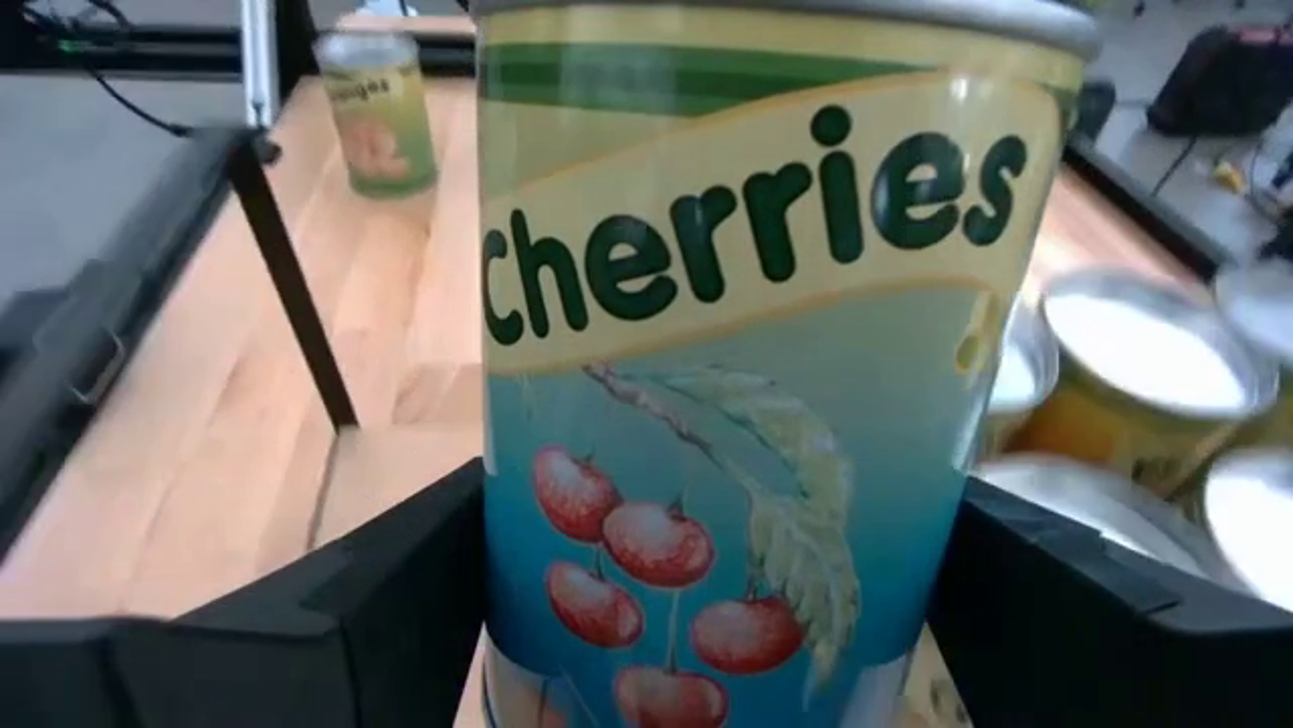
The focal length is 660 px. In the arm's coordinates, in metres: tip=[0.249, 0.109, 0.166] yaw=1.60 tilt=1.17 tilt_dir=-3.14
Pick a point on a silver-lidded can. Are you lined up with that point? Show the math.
Silver-lidded can: at (1164, 383)
Going straight down, the gripper lands: below the image
Gap right in the image ≈ 0.149 m
Gap up in the image ≈ 0.073 m
Image right, in the arm's axes = (cos(yaw), sin(yaw)) = (cos(1.60), sin(1.60)) = (-0.029, 1.000)
Image up, in the arm's axes = (-sin(yaw), cos(yaw)) = (-1.000, -0.029)
Move = gap right × image right + gap up × image up = 0.149 × (-0.029, 1.000) + 0.073 × (-1.000, -0.029) = (-0.077, 0.147) m
Goal = tip + move = (0.249, 0.109) + (-0.077, 0.147) = (0.172, 0.256) m
Distance to move = √((-0.077)² + 0.147²) = 0.166 m
Lined up (within 0.02 m)? 0.166 ≥ 0.02, so no
